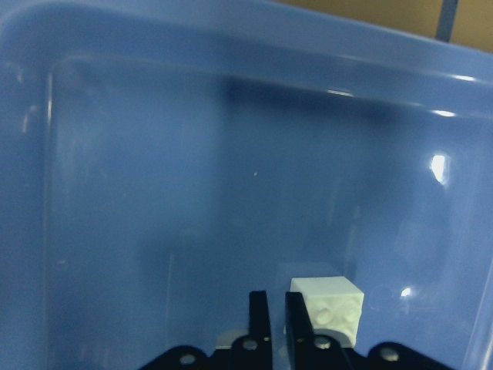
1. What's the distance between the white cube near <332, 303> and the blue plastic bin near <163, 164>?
10.2 cm
